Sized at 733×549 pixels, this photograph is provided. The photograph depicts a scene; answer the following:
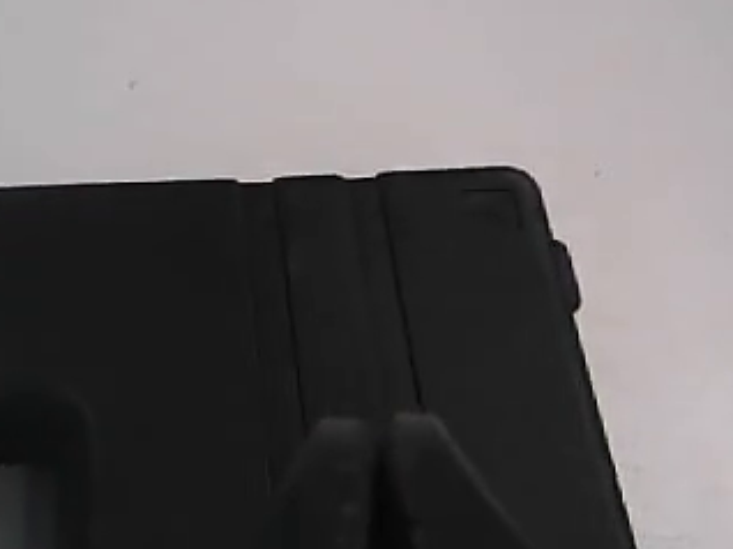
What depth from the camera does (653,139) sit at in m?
0.522

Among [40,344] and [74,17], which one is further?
[74,17]

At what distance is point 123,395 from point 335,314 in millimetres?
76

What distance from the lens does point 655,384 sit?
0.459 m

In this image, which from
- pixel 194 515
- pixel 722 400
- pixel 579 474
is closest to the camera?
pixel 194 515

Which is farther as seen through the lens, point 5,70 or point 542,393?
point 5,70

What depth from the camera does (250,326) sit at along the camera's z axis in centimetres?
38.4

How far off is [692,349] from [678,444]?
0.043m

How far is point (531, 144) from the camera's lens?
0.511m

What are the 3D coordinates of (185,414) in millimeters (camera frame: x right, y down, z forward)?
(-58, 45, 365)

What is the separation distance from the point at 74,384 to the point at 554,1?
0.318 metres

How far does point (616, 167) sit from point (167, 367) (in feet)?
0.786

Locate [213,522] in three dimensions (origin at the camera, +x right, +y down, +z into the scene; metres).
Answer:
(-0.047, 0.075, 0.348)

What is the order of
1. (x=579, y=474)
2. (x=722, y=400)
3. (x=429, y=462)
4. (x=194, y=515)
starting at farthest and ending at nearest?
(x=722, y=400) → (x=579, y=474) → (x=194, y=515) → (x=429, y=462)

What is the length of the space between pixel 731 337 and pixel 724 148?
0.100 meters

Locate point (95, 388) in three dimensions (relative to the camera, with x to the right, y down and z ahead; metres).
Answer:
(-0.087, 0.036, 0.365)

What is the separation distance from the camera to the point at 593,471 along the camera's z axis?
37.5 cm

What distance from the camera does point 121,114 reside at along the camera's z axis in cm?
48.9

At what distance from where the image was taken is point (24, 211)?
395 mm

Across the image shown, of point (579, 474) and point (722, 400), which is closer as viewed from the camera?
point (579, 474)

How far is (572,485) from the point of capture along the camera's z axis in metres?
0.371

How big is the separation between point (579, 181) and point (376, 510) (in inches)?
16.61

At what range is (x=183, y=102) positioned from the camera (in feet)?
1.631
